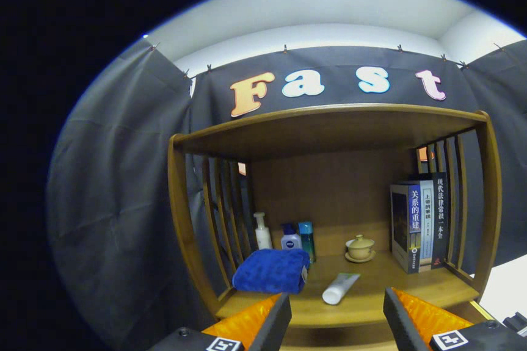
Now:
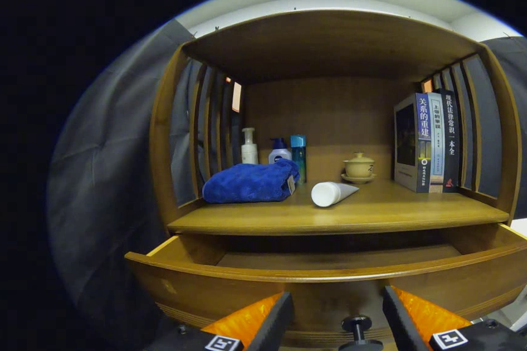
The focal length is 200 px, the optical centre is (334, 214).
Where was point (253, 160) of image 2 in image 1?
[267, 244]
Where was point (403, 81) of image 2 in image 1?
[399, 149]
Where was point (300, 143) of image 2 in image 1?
[308, 230]
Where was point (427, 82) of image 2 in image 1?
[422, 149]
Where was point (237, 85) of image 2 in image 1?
[240, 164]
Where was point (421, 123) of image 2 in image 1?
[412, 216]
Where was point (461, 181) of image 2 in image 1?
[447, 257]
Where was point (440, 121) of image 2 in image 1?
[430, 210]
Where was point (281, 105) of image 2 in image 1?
[286, 185]
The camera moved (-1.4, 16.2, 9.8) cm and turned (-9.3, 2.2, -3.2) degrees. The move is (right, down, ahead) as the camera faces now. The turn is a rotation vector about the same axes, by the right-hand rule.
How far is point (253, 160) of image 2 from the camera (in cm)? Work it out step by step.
Match in image 1: (267, 244)
Lens distortion: too large to triangulate
Depth ≈ 52.9 cm
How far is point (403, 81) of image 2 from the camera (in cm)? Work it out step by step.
Match in image 1: (399, 149)
Lens distortion: too large to triangulate
Depth ≈ 48.2 cm
